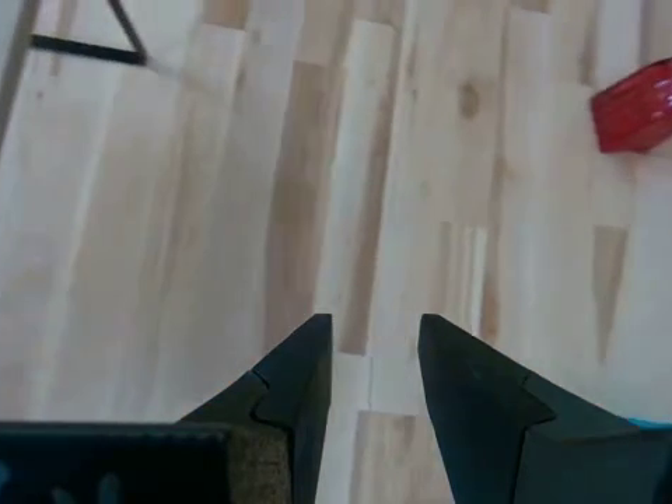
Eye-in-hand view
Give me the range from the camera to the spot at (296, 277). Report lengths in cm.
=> About 34.9 cm.
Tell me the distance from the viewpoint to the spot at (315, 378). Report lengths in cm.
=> About 7.3 cm.
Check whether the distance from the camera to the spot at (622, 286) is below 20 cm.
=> No.
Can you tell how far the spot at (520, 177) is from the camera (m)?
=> About 0.381 m.
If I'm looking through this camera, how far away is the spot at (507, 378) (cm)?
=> About 7.2 cm.
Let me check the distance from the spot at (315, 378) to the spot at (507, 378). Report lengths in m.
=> About 0.031 m.
